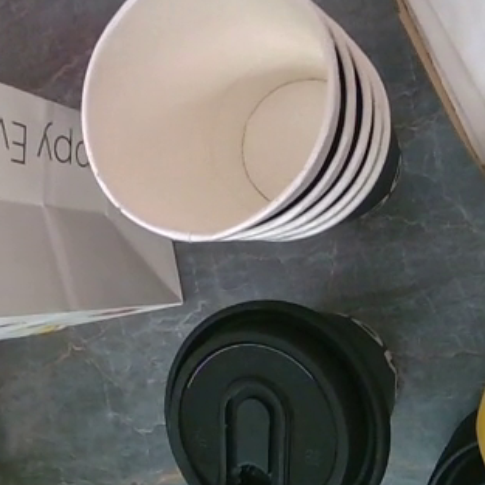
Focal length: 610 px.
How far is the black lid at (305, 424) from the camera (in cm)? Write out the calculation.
Real size ≈ 8.6 cm
Endpoints: (165, 409), (391, 434)
Size in the image = √((391 - 165)² + (434 - 409)²) = 227 px
Distance from the camera = focal length × real size / size in the image = 610 × 8.6 / 227 = 23.1 cm
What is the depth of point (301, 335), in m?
0.223
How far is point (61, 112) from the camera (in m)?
0.322
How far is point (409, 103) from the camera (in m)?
0.325
